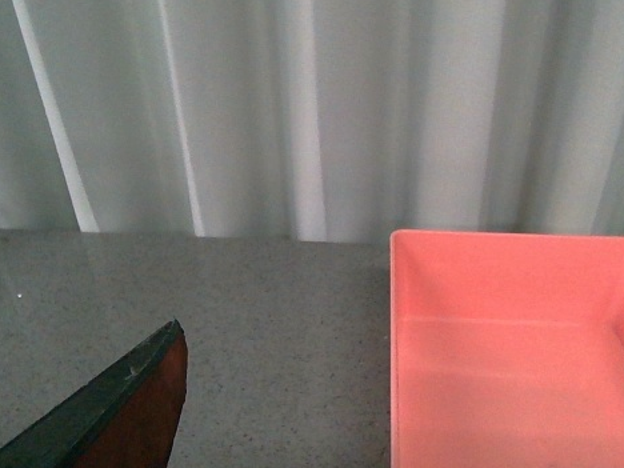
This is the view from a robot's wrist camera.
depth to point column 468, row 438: 42.0 cm
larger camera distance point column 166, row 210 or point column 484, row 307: point column 166, row 210
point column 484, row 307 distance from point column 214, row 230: 36.2 cm
